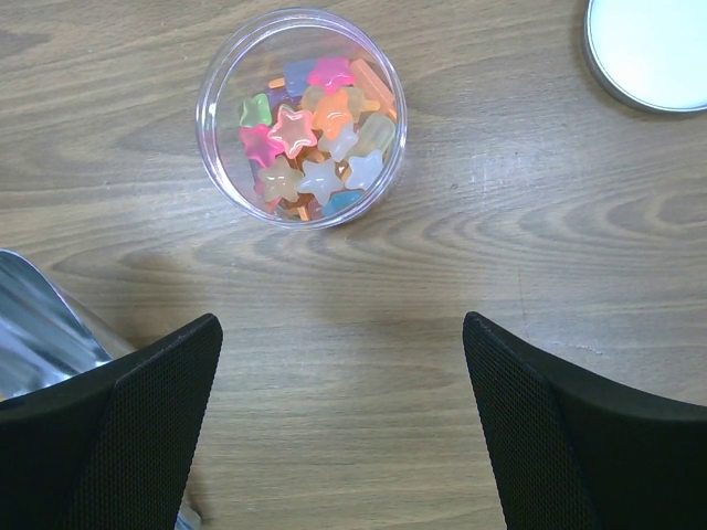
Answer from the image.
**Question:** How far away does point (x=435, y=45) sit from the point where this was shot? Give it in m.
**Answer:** 0.215m

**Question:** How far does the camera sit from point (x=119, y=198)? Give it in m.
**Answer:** 0.244m

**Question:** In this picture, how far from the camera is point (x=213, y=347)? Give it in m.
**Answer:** 0.143m

